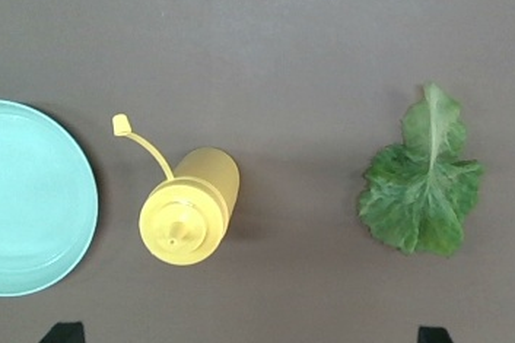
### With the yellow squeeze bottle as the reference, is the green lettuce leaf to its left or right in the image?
right

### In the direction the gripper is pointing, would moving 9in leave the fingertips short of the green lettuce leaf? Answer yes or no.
yes

